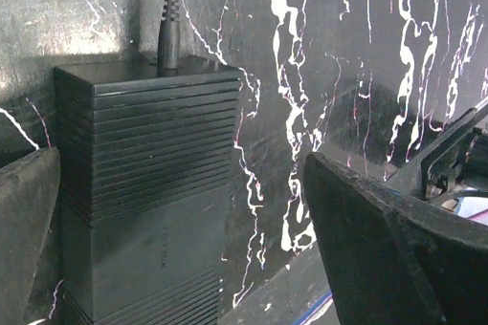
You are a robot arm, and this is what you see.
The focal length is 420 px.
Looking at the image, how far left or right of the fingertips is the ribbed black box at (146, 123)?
Left: 0.011 m.
